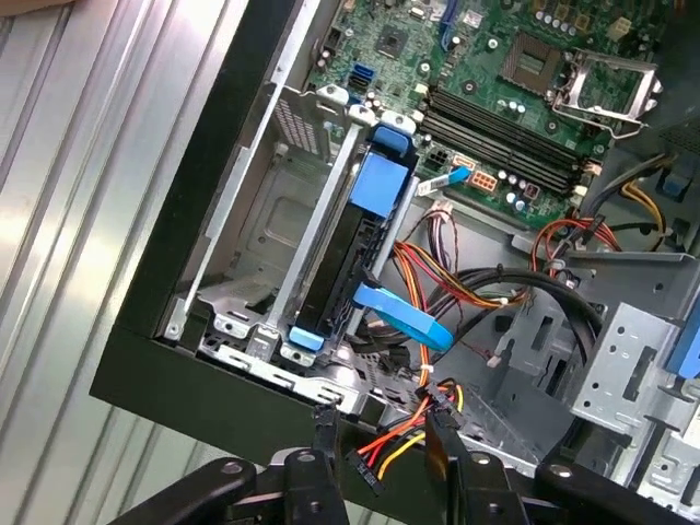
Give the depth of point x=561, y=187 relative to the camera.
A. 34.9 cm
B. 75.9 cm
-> A
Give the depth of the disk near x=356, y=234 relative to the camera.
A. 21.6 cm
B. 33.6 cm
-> A
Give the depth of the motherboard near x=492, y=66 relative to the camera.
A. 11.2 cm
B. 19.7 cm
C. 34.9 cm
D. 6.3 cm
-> C
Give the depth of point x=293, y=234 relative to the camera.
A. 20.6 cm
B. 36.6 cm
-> B
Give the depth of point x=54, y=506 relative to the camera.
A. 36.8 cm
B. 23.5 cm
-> A
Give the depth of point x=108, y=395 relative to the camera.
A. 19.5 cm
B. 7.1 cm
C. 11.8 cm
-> A
